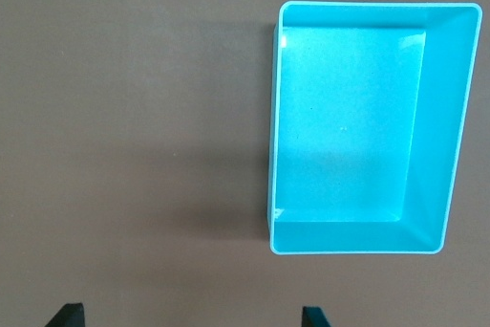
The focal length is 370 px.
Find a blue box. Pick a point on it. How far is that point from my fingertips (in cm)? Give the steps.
Where the fingertips would meet: pixel (196, 316), depth ≈ 16.4 cm
Blue box: pixel (454, 132), depth ≈ 48.2 cm
Ahead = object depth - fingertip depth = 48.2 - 16.4 = 31.8 cm
Right of the fingertips ≈ 31.7 cm
Down from the fingertips ≈ -12.4 cm
Total distance = sqrt(ahead^2 + right^2 + down^2) = sqrt(31.8^2 + 31.7^2 + (-12.4)^2) = 46.6 cm
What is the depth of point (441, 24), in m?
0.50
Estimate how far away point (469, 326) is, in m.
0.66
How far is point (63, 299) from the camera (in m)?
0.63
